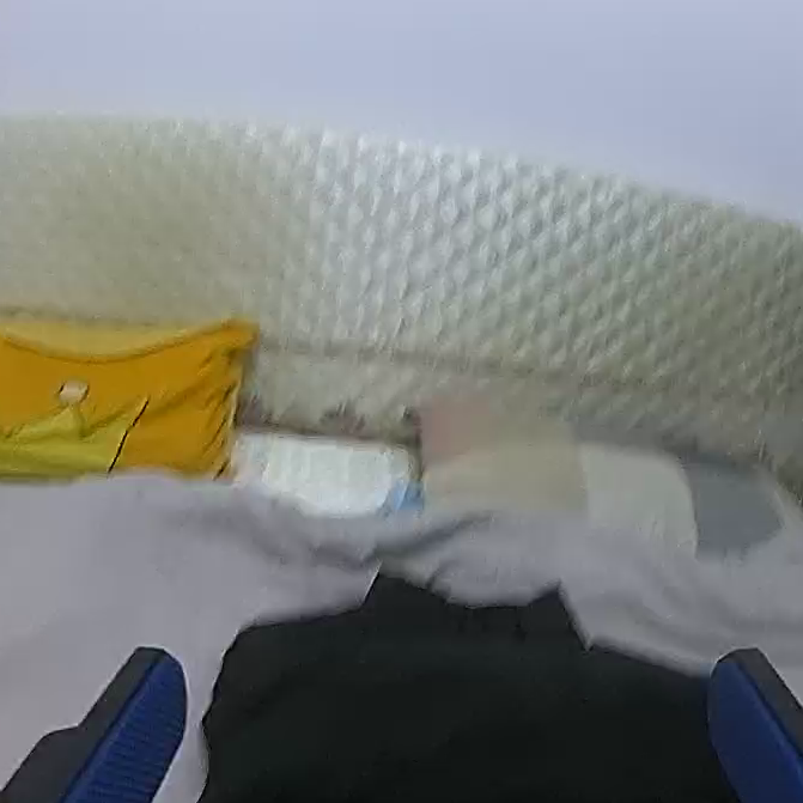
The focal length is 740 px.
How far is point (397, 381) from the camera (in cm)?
124.1
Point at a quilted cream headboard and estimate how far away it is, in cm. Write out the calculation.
Position in the image: (394, 274)
Endpoints: (389, 437), (422, 145)
Span in pixels = sqrt((422 - 389)^2 + (437 - 145)^2) = 294 px
Physical span: about 50.0 cm
Distance from the camera = focal length * physical span / span in pixels = 740 * 50.0 / 294 = 125.9 cm
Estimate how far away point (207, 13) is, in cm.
105.1
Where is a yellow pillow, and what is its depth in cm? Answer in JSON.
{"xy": [8, 399], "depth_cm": 96.1}
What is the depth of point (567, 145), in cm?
119.6
